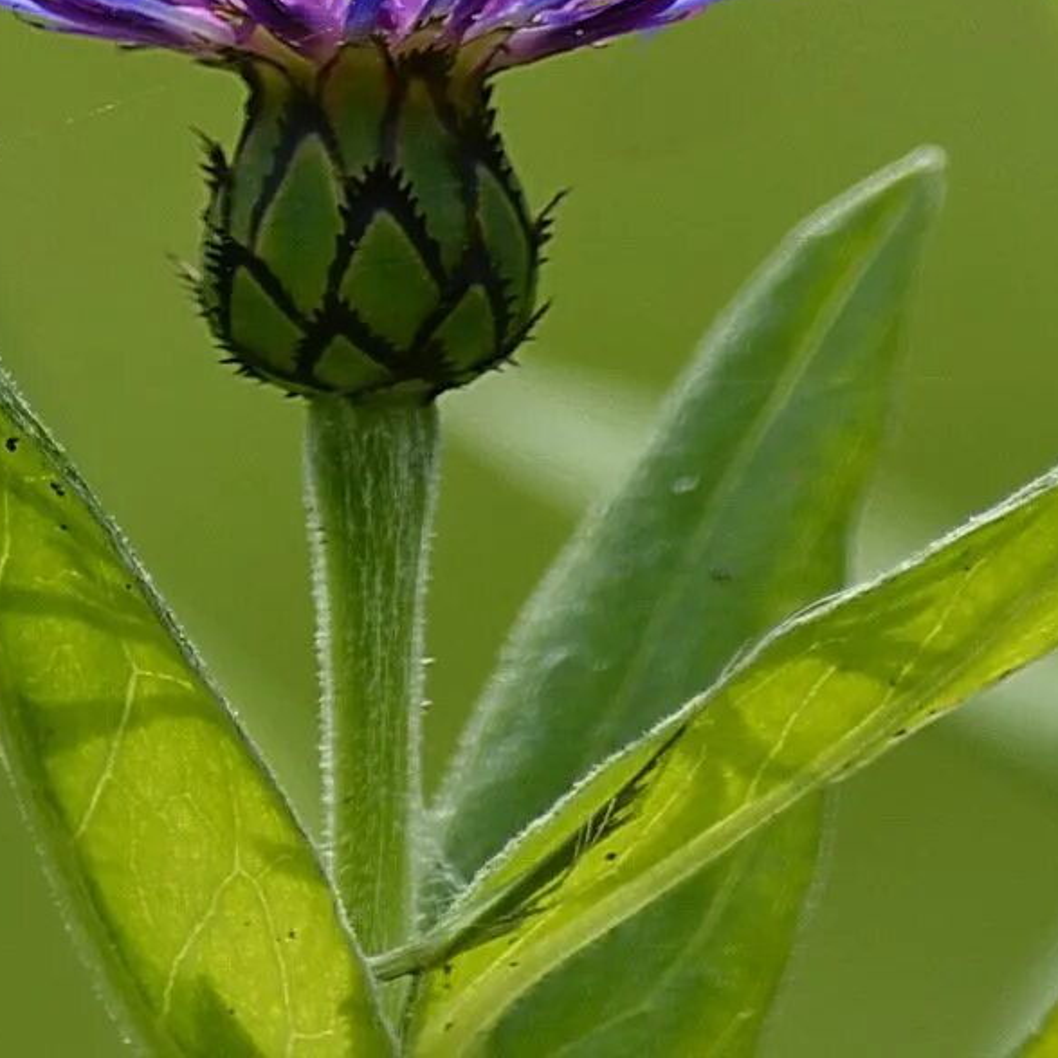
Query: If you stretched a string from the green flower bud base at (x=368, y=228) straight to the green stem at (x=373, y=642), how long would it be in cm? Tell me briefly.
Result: Somewhere around 1.5 centimetres.
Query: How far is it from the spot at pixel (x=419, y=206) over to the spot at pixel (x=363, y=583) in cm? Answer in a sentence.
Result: That's roughly 1.4 centimetres.
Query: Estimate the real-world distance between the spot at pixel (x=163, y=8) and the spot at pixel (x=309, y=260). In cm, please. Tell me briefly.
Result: roughly 1.3 centimetres
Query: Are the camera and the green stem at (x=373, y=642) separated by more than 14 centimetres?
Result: Yes
